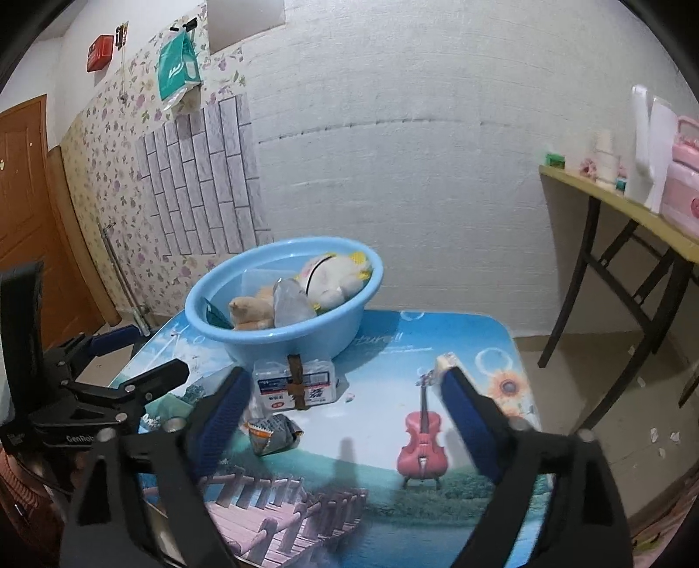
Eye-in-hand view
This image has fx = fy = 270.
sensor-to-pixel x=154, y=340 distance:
39.5 centimetres
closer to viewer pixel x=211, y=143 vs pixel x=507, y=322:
Pixel x=211, y=143
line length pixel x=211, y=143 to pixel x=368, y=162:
56.4 centimetres
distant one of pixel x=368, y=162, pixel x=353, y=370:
Pixel x=368, y=162
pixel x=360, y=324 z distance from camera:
37.9 centimetres
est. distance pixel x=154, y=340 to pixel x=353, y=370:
37.1 centimetres
